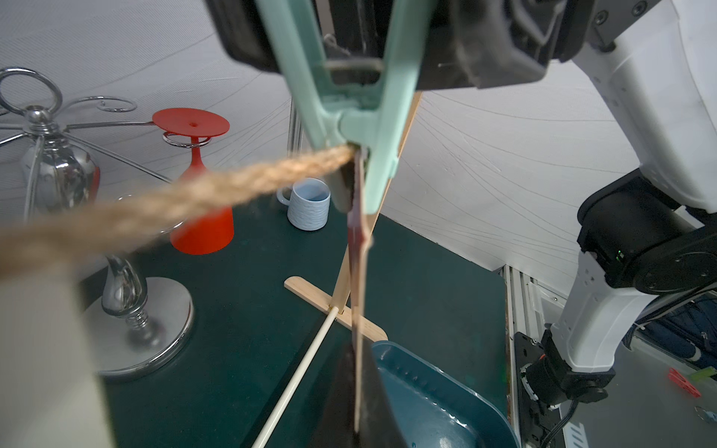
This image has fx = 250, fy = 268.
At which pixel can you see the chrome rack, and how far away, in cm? (58, 174), 21.2 centimeters
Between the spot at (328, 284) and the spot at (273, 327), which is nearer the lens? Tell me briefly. Pretty sure it's the spot at (273, 327).
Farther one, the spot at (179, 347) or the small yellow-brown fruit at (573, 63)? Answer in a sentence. No small yellow-brown fruit in view, so I can't say.
